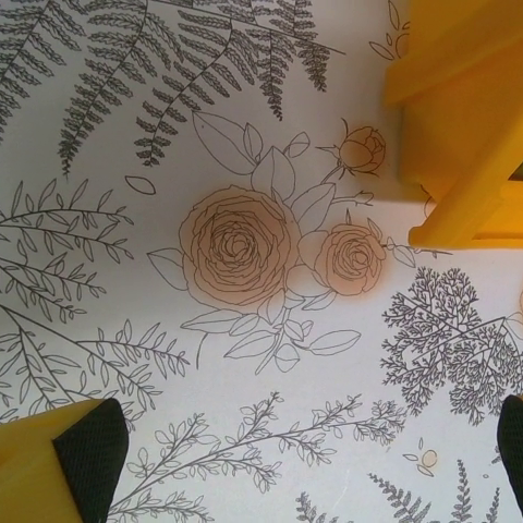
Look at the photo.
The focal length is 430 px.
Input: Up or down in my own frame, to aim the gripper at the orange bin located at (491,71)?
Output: Shift up.
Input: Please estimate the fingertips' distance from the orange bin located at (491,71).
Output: It's 9.7 cm.
